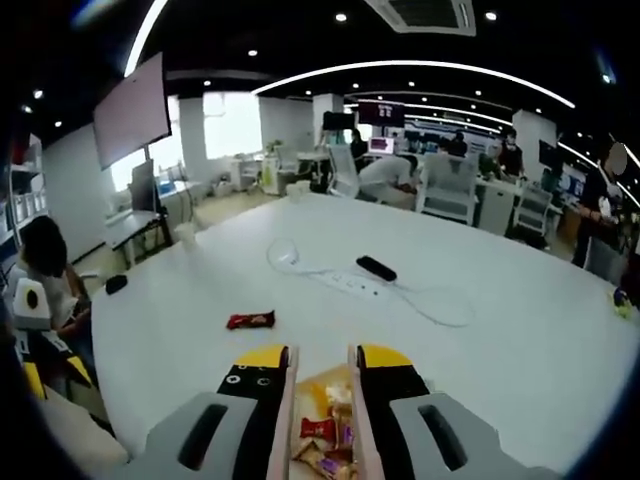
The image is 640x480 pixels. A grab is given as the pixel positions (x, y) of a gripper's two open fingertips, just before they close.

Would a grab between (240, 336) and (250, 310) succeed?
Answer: Yes

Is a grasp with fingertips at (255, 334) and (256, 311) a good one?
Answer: Yes

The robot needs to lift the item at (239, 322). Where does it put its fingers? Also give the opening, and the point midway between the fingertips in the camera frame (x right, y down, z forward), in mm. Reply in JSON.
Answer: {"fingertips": [[248, 335], [252, 310]], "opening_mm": 67, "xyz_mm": [-140, 143, 373]}

